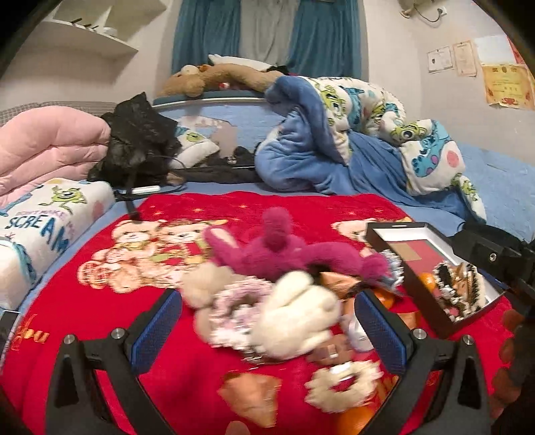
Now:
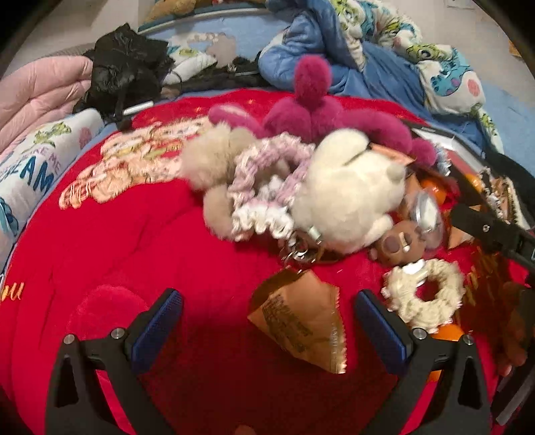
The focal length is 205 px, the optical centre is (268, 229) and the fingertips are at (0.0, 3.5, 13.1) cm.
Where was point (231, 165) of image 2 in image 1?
[214, 297]
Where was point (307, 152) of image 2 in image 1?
[265, 290]
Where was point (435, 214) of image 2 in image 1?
[363, 330]
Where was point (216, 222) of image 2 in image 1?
[201, 332]
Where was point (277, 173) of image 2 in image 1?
[244, 304]
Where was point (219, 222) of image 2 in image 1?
[203, 333]
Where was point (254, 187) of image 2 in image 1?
[229, 312]
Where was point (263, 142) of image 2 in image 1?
[236, 285]
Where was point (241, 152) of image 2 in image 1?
[220, 290]
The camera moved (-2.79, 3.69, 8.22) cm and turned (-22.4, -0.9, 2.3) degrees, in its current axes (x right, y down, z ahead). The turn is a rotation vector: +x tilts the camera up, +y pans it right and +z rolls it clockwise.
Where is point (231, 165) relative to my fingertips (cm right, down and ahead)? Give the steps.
In image 1: (214, 297)
Lens distortion: too large to triangulate
Depth ≈ 14.2 cm
Right of the camera ≈ -2.6 cm
Down from the camera ≈ -4.7 cm
From the fingertips = (right, down, depth) - fingertips = (-2.6, -4.7, 14.2) - (0.0, 3.5, 13.1) = (-2.6, -8.2, 1.1) cm
If I closed now, would that point be between the fingertips? no
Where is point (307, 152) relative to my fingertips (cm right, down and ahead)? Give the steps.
In image 1: (265, 290)
Lens distortion: too large to triangulate
Depth ≈ 14.7 cm
Right of the camera ≈ 3.0 cm
Down from the camera ≈ -5.9 cm
From the fingertips = (right, down, depth) - fingertips = (3.0, -5.9, 14.7) - (0.0, 3.5, 13.1) = (3.0, -9.4, 1.6) cm
If I closed now, would that point be between the fingertips? no
